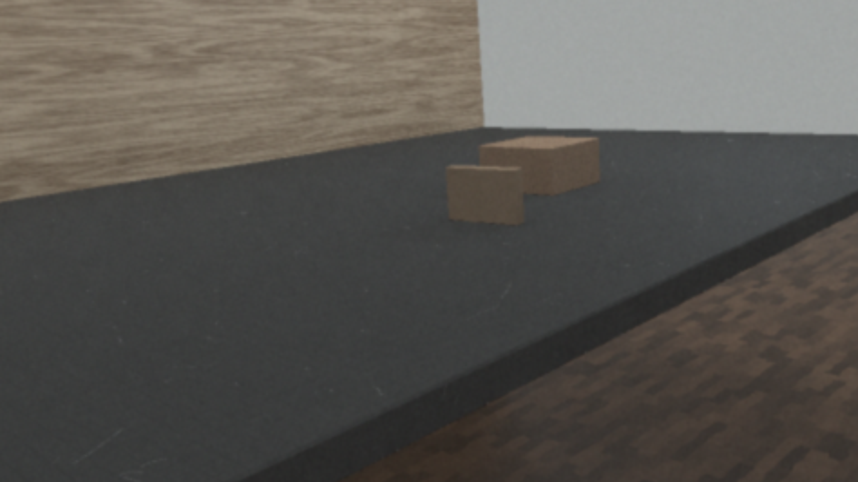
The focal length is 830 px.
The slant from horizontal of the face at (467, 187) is 90 degrees.
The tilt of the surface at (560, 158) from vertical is 0 degrees.
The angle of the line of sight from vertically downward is 77 degrees.
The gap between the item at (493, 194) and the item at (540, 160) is 16.8 cm.
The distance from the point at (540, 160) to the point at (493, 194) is 19.1 cm.
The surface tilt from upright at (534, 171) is 0 degrees.
